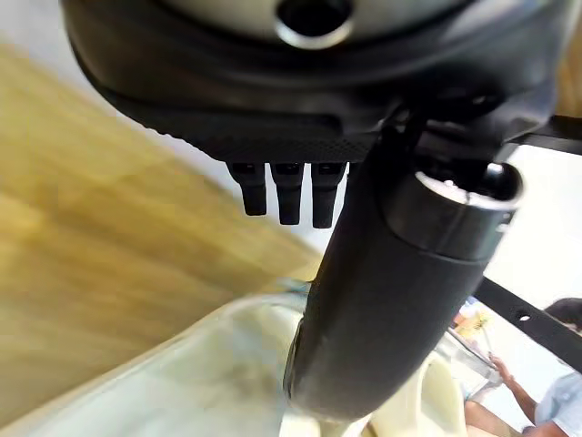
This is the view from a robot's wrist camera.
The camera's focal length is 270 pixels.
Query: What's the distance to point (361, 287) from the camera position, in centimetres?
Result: Approximately 6.4 cm.
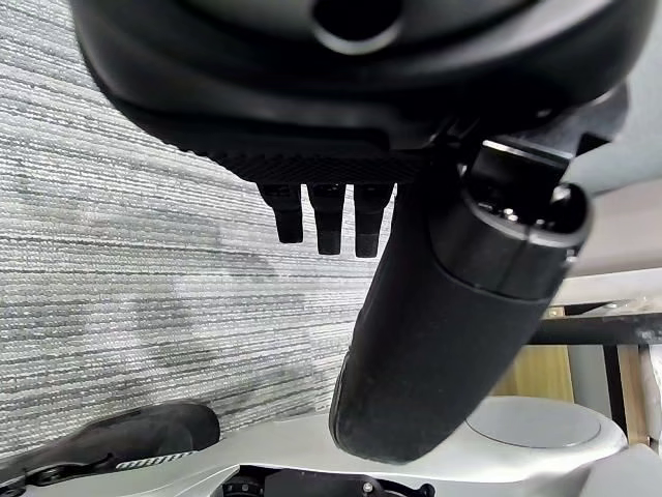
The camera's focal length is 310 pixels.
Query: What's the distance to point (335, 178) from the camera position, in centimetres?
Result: Approximately 7.8 cm.
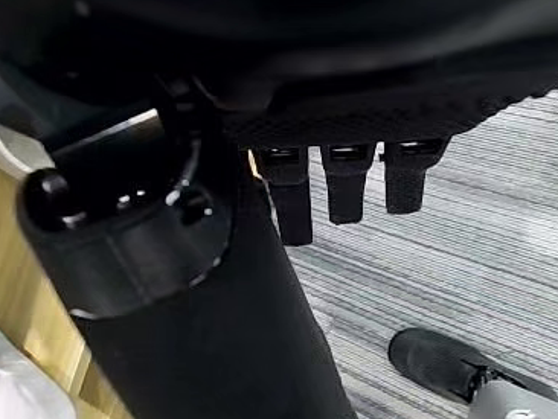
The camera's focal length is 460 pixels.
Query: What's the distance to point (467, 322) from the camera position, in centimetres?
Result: Approximately 54.5 cm.
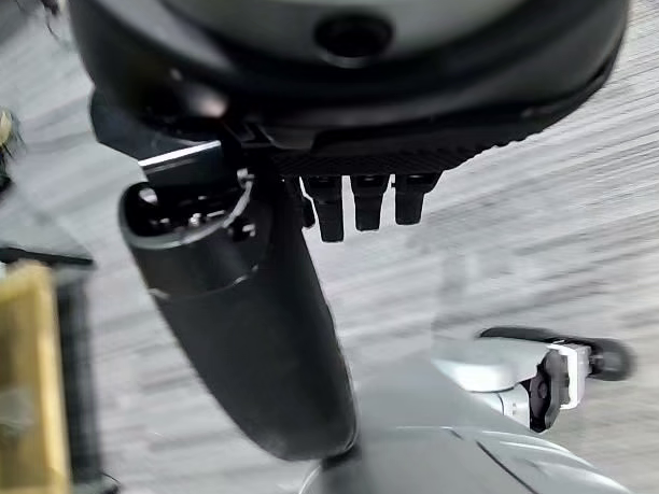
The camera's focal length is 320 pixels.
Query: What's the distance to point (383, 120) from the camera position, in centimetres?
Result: Approximately 5.3 cm.
